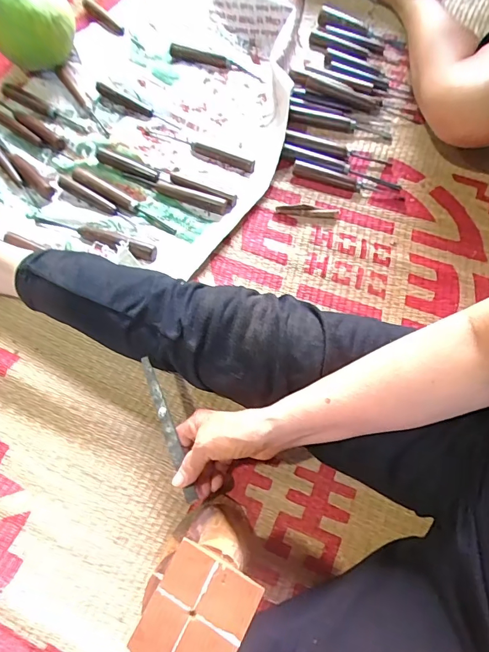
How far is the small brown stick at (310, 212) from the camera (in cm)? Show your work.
Opposite edges: (275, 207), (339, 214)
Physical size ≈ 9.4 cm
Apparent size = √((339 − 275)² + (214 − 207)²) = 64 px
Focal length ≈ 410 px
Depth = focal length × physical size ÷ apparent size = 410 × 9.4 ÷ 64 = 60.2 cm
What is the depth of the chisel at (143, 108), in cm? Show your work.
Opposite edges: (95, 86), (180, 129)
Physical size ≈ 15.4 cm
Apparent size = √((180 − 95)² + (129 − 86)²) = 95 px
Depth = focal length × physical size ÷ apparent size = 410 × 15.4 ÷ 95 = 66.5 cm
